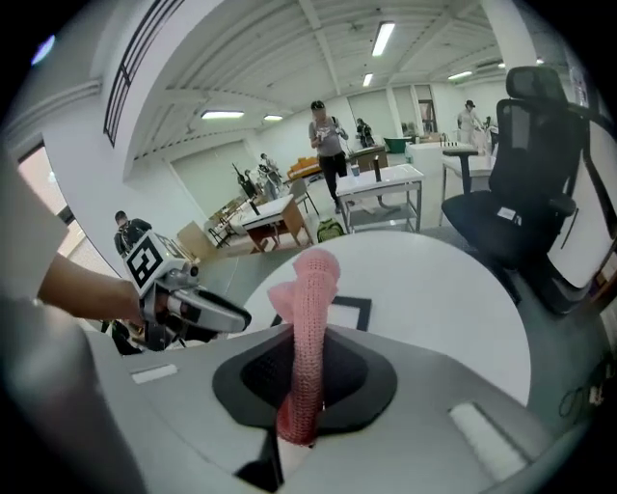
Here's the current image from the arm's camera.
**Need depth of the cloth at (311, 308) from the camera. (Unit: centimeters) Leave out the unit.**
8.6

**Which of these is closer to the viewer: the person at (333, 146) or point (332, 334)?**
point (332, 334)

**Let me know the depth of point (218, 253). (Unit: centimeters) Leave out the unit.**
302.5

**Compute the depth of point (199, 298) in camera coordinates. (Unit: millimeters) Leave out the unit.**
159

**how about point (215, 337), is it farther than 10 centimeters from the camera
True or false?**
True.

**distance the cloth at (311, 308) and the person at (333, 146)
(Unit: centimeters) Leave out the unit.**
252.5

